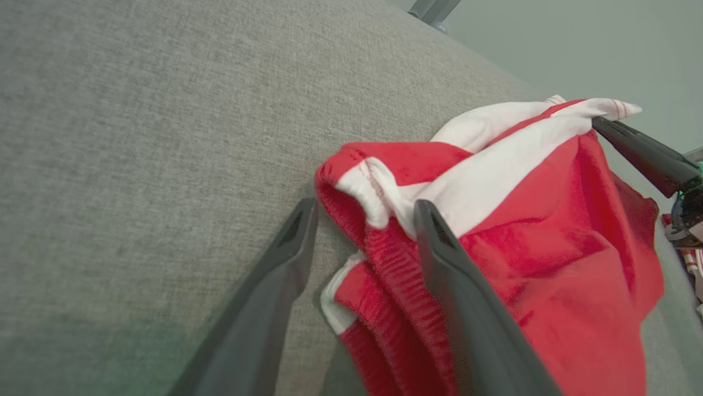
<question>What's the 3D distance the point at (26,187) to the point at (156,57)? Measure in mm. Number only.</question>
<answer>62</answer>
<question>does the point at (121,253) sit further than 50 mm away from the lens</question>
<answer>yes</answer>
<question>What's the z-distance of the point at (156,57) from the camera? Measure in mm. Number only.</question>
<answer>110</answer>
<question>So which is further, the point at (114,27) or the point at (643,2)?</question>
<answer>point at (643,2)</answer>
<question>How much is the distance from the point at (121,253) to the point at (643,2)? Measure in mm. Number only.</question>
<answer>809</answer>
